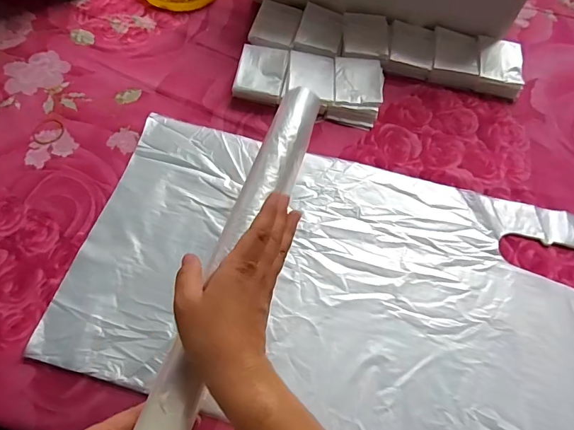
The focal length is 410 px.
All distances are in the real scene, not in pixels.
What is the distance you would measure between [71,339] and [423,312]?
1.177 ft

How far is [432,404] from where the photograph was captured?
400 millimetres

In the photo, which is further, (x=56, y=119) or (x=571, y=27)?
(x=571, y=27)

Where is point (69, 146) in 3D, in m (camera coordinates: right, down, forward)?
(-0.273, -0.087, 0.515)

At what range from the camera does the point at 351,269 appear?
45.9 centimetres

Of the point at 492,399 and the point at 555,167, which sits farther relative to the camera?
the point at 555,167

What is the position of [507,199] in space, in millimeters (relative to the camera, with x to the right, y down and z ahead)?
(267, -19, 502)

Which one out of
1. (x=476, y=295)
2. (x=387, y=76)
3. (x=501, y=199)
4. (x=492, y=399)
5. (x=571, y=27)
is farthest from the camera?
(x=571, y=27)

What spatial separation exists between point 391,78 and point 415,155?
127 mm

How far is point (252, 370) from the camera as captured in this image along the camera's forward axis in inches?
11.17

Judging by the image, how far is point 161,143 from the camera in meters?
0.519

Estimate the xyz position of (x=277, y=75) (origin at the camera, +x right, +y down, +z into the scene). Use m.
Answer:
(-0.012, -0.190, 0.554)

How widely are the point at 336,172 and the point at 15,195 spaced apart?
0.383 metres

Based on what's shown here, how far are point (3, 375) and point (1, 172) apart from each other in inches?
9.24

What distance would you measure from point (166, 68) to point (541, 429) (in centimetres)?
60.3

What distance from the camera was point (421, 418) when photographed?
39.3 centimetres

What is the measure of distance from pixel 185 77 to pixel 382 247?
35.5cm

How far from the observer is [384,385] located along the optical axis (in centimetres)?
40.6

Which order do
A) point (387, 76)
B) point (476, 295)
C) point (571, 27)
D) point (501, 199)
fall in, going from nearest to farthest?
point (476, 295) < point (501, 199) < point (387, 76) < point (571, 27)

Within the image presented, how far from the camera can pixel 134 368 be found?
40.1 cm

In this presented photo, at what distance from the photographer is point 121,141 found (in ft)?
1.713

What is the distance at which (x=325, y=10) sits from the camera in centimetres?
60.6

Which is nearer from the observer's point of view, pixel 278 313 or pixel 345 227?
pixel 278 313
